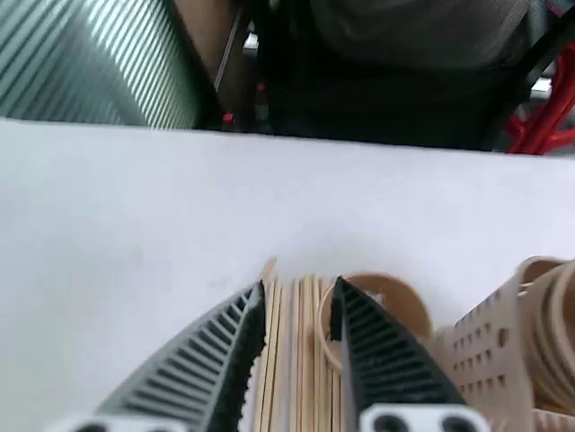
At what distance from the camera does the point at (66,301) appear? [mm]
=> 345
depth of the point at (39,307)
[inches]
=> 13.5
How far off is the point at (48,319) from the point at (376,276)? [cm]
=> 26.9
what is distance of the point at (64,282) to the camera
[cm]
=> 35.2
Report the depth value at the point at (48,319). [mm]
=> 339
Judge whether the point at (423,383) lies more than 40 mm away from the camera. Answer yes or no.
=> yes
